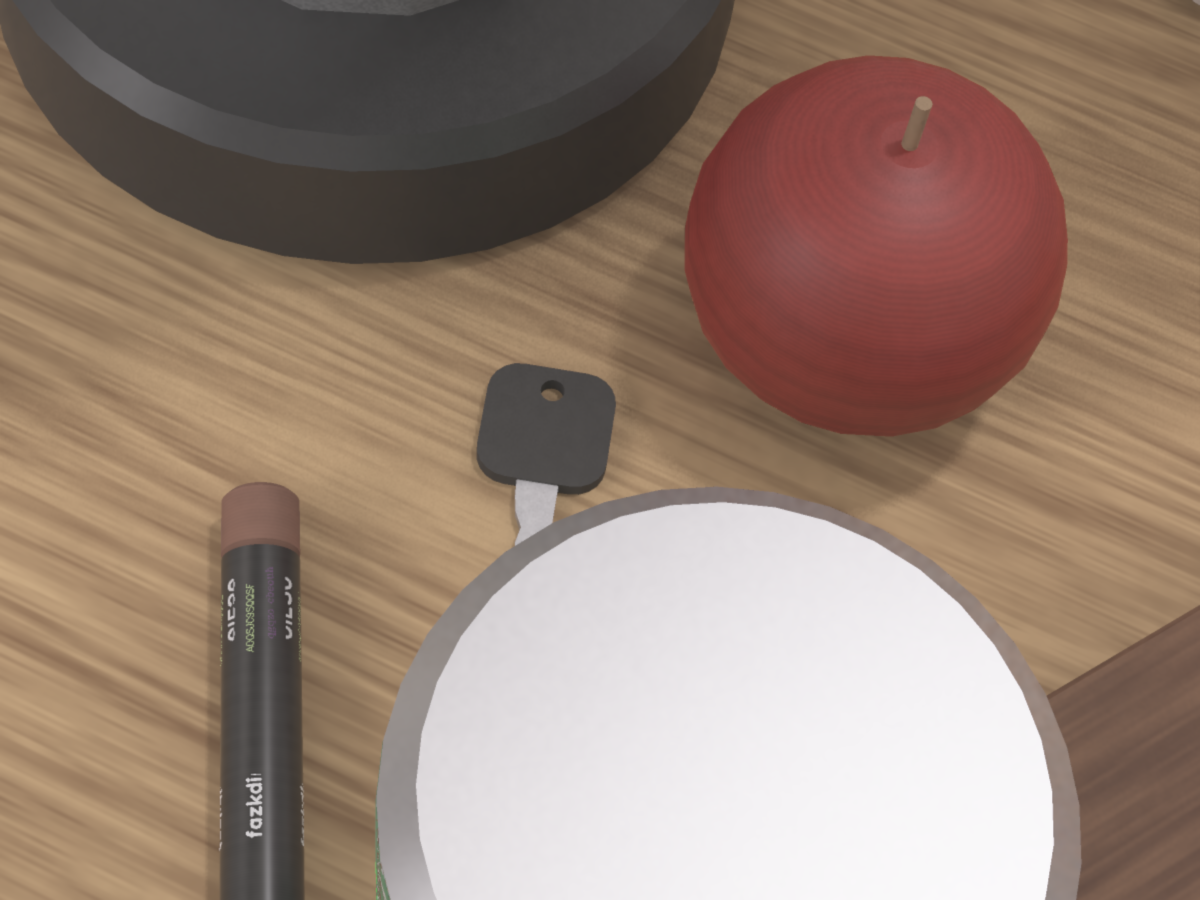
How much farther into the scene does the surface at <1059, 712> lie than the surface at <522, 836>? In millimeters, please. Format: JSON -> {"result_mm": 104}
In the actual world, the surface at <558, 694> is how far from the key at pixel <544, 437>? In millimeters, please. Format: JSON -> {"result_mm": 139}
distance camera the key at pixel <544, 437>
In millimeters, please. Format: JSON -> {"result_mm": 375}
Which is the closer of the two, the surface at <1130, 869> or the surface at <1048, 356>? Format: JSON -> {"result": "surface at <1130, 869>"}
